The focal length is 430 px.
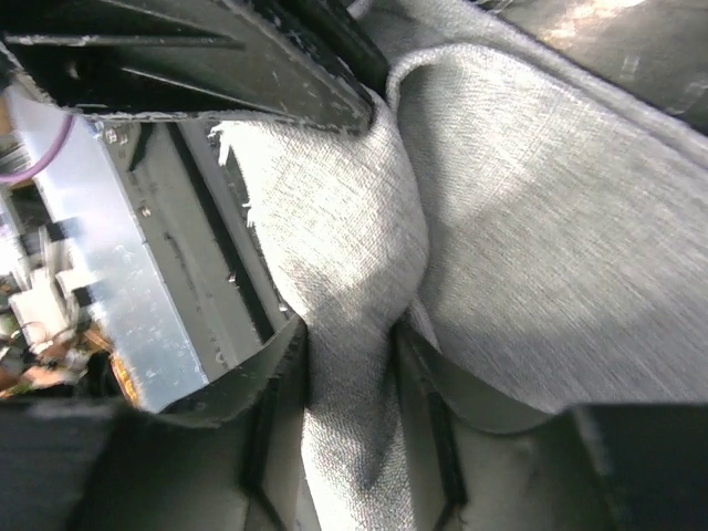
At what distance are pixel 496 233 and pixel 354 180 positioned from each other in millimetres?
41

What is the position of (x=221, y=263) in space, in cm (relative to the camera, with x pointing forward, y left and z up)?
(25.5, 8.1, 0.4)

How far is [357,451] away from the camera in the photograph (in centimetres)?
12.6

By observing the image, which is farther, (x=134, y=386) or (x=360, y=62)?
(x=134, y=386)

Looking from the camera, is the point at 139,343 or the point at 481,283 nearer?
the point at 481,283

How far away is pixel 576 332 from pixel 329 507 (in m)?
0.09

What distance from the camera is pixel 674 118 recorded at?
0.08 m

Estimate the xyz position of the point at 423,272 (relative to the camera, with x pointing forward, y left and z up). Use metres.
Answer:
(0.130, -0.019, -0.001)

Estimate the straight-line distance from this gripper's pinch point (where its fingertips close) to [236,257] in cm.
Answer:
12.6

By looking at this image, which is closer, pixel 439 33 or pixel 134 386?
pixel 439 33

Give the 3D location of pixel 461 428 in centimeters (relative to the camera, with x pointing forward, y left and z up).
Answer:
(6.1, -1.5, -2.2)

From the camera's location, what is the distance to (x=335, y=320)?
4.85 inches

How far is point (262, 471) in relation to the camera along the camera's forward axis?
3.01 inches

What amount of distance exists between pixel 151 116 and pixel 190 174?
0.482 ft

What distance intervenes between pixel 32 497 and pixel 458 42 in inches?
4.58

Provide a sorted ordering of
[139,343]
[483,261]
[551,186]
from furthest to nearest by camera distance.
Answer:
[139,343], [483,261], [551,186]

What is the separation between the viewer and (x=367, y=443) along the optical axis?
0.13 meters

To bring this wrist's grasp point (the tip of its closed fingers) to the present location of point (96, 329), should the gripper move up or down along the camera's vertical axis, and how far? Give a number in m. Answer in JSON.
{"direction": "down", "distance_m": 0.079}

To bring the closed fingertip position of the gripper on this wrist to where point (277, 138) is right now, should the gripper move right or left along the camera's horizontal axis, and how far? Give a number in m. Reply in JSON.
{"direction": "left", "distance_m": 0.021}

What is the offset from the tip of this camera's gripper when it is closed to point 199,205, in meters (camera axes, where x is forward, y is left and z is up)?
(0.103, 0.091, 0.057)

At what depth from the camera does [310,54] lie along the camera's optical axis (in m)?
0.09

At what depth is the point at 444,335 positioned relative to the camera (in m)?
0.14

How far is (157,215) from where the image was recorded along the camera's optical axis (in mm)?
306

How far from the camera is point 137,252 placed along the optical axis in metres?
0.38

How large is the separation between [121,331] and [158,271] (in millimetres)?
279

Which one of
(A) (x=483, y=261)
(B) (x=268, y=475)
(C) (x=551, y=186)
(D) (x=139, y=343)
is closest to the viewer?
(B) (x=268, y=475)

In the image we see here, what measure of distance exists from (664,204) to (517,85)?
1.62 inches
